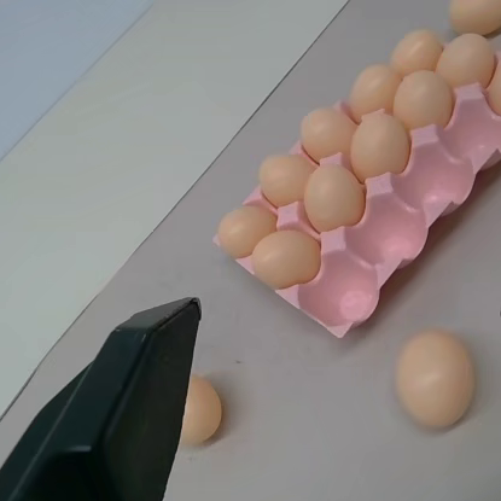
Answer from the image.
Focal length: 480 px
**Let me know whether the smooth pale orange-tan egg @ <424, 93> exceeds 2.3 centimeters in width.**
Yes.

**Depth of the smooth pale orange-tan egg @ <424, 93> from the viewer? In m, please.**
0.303 meters.

